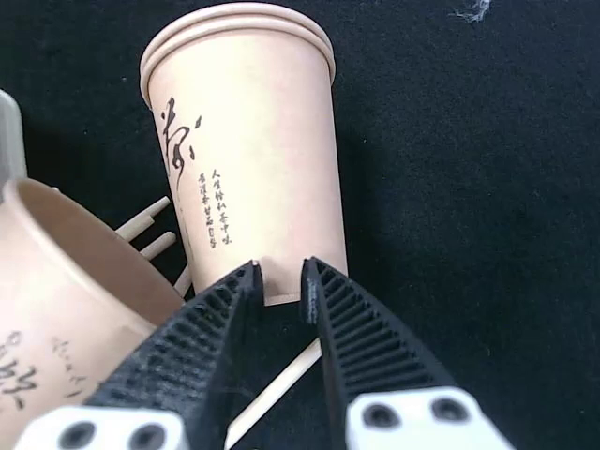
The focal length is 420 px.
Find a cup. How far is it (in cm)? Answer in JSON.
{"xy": [248, 140], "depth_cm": 12.4}
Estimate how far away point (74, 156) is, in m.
0.193
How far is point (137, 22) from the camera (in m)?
0.223
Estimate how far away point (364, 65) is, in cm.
21.8
